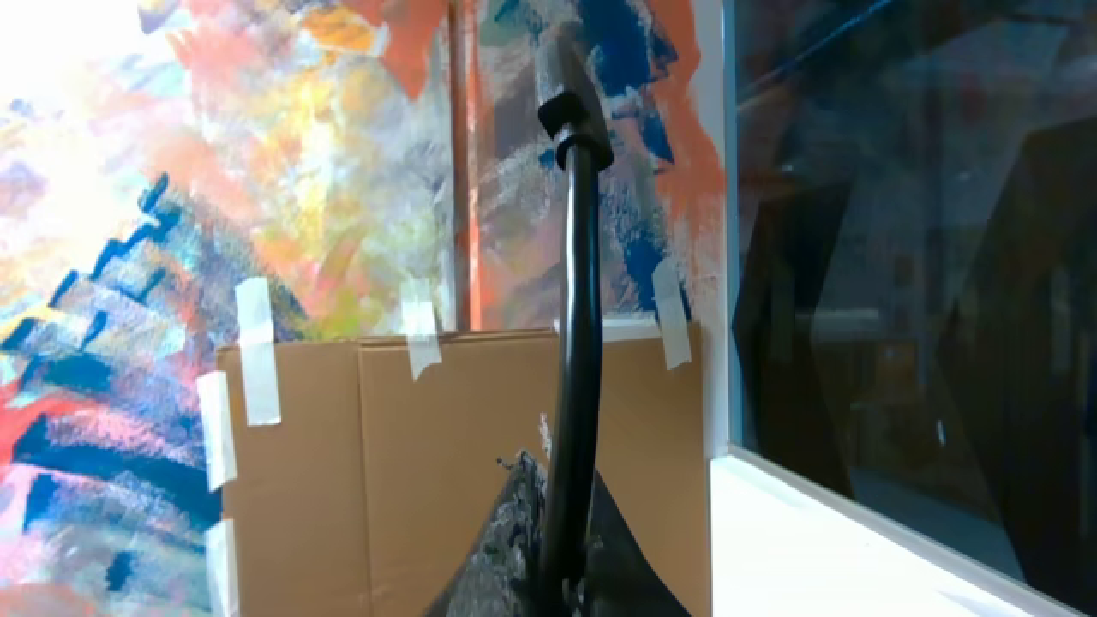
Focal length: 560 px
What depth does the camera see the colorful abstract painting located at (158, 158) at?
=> Maybe 839 millimeters.
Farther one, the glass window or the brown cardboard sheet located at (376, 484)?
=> Looks like the brown cardboard sheet.
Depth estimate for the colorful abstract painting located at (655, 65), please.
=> Close to 1002 millimeters.
